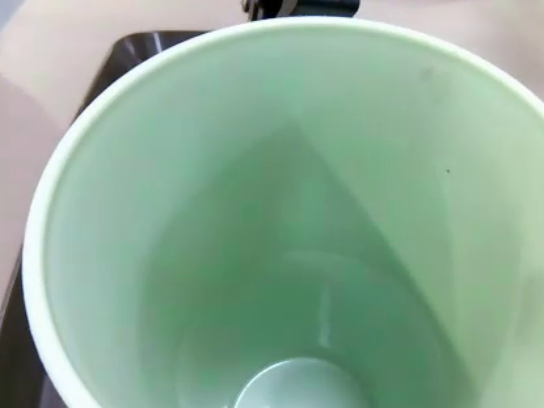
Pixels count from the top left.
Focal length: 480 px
### Depth ordering question: point (46, 96) in front of point (51, 0) relative to the camera? Write 1 for yes and 0 for no.
1

### Depth ordering question: point (13, 131) in front of point (490, 47) relative to the camera? Write 1 for yes and 0 for no.
1

### Depth ordering question: point (202, 9) in front of point (379, 374) relative to the camera? Write 1 for yes and 0 for no.
0

### how far is point (379, 374) from point (51, 0) in real life
Roughly 45.3 cm in a straight line.

### Tell me the distance between point (202, 9) and point (46, 96).
Approximately 16.2 cm.

### What is the depth value of point (58, 19)?
The camera is 39.3 cm from point (58, 19).

### Estimate the distance that separates point (13, 131) and point (58, 19).
Around 15.5 cm, point to point.

